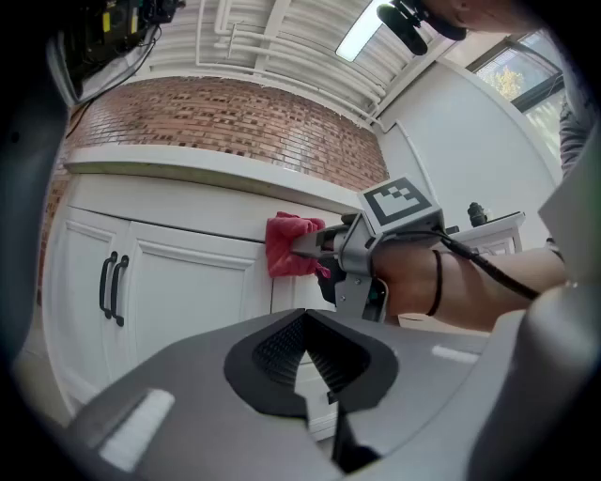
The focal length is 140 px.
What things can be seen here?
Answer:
White cabinet, black handles, pinkish-red cloth, grippers, square marker, person's arm, brick wall, ceiling light, window
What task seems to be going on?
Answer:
Someone seems to be wiping the front of a white cabinet with a cloth held in a gripper.
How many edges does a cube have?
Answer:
12 edges
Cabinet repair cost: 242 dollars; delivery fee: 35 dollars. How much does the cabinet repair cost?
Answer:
The cabinet repair costs 242 dollars.
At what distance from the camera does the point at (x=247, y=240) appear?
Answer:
9.6 inches
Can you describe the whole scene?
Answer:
A fisheye view shows a room with a white cabinet, a brick wall and a white ceiling with pipes. A person's arm reaches in from the right, with a gripper device carrying a black and white square marker and holding a pinkish-red cloth against the cabinet. The dark jaws of another gripper are in the foreground.
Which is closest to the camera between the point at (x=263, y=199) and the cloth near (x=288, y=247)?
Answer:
the cloth near (x=288, y=247)
